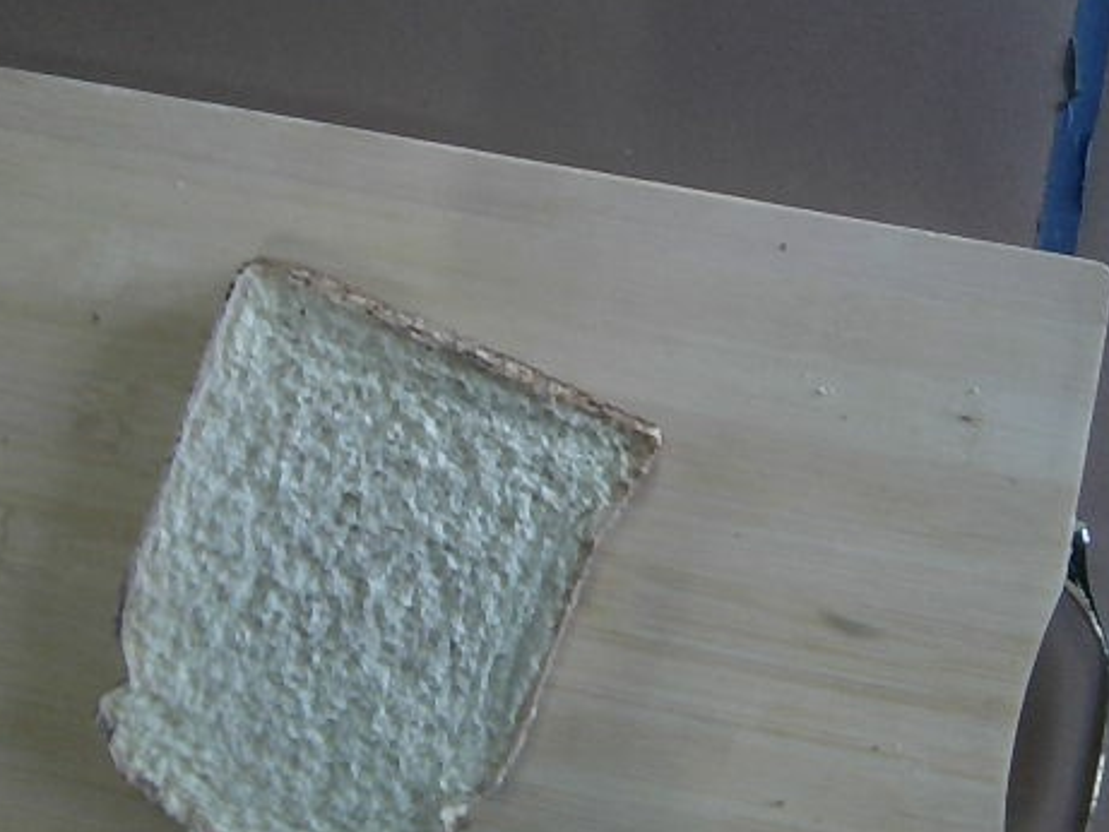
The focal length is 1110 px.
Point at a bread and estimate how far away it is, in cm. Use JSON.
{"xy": [383, 508], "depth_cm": 27.1}
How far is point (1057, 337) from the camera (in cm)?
27.5
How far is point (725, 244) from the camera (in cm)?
27.9
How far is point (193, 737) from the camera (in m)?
0.278
